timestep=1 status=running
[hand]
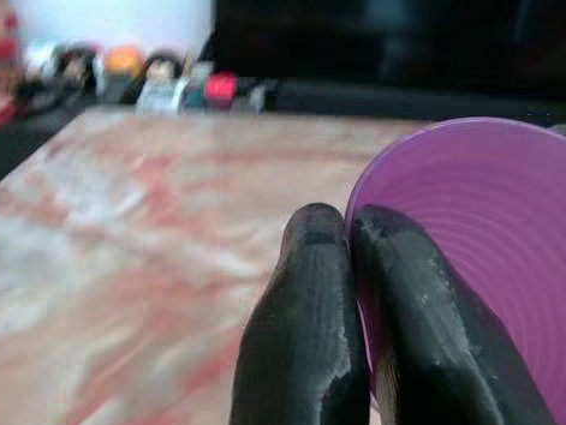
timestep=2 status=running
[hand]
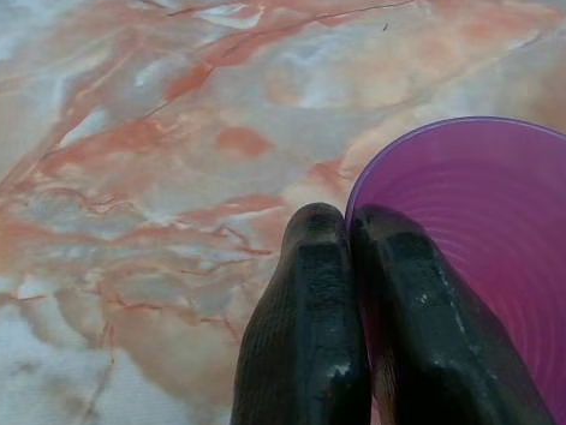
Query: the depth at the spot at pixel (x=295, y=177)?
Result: 212 mm
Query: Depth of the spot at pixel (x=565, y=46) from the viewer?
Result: 266 mm
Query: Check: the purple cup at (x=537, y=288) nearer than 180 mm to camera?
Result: yes
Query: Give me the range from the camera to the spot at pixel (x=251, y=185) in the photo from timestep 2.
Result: 210 mm
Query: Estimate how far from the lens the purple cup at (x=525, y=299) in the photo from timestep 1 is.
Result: 133 mm
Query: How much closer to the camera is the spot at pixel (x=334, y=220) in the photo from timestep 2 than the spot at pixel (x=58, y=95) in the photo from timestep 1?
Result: 1057 mm
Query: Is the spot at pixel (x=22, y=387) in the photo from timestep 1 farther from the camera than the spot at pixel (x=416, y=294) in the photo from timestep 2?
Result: yes
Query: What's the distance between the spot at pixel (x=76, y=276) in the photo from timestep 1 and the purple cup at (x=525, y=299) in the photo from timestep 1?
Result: 283 mm
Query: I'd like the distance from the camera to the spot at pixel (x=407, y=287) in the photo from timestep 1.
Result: 66 mm
